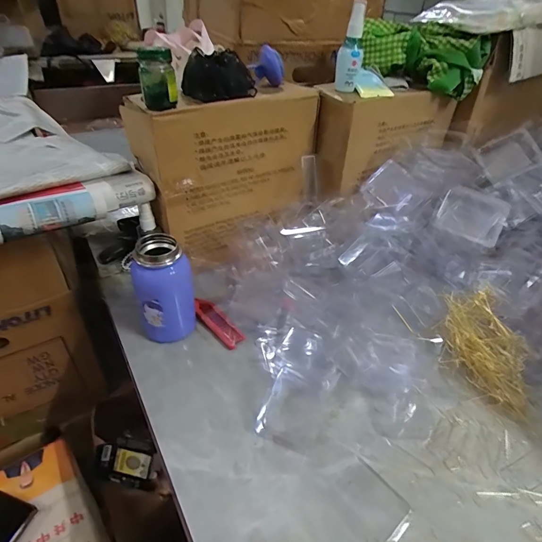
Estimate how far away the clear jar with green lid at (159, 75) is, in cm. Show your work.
Edges: (153, 46), (162, 111)
Real size ≈ 8.2 cm
Size in pixels = sqrt((162 - 153)^2 + (111 - 46)^2) = 66 px
Focal length ≈ 360 px
Depth = focal length * real size / size in pixels = 360 * 8.2 / 66 = 44.7 cm
